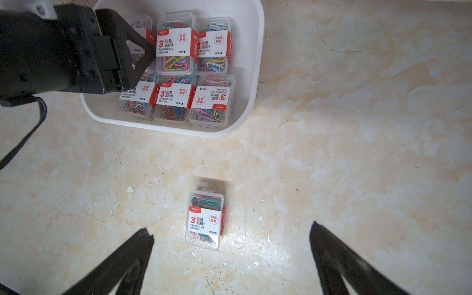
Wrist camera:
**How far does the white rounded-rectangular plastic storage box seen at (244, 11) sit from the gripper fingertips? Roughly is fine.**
Approx. 23 centimeters.

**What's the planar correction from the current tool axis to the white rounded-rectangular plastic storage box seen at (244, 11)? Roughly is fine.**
Right by 1 centimeter and up by 13 centimeters.

